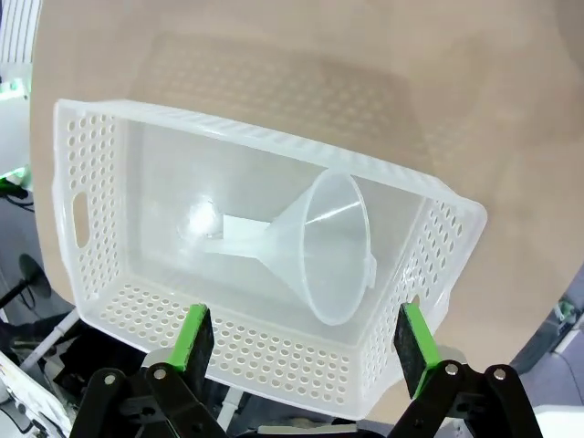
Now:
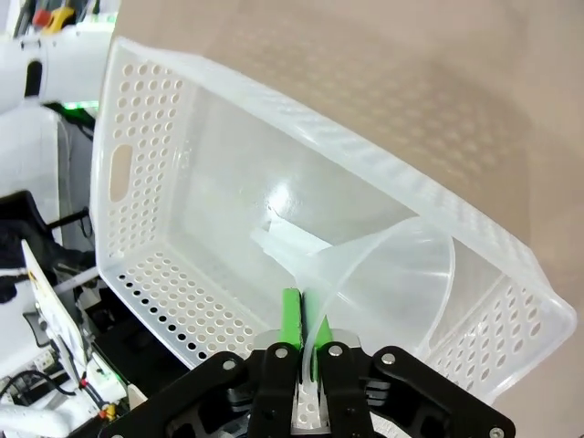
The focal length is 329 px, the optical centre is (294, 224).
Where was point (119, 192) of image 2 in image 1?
[83, 238]
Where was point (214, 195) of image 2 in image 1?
[166, 215]
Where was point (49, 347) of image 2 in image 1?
[33, 429]
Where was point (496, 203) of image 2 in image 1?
[399, 153]
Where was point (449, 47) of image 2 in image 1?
[334, 45]
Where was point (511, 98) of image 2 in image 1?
[390, 71]
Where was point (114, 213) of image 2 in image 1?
[83, 257]
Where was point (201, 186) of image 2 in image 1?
[151, 211]
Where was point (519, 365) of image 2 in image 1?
[455, 259]
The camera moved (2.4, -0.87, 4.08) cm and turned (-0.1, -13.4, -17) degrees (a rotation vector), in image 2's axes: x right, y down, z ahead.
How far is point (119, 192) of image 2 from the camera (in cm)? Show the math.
Same point in image 1: (83, 238)
Lens distortion: too large to triangulate
Estimated depth ≈ 24.2 cm
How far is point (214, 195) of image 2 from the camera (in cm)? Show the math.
Same point in image 1: (166, 215)
Lens distortion: too large to triangulate
Estimated depth ≈ 26.5 cm
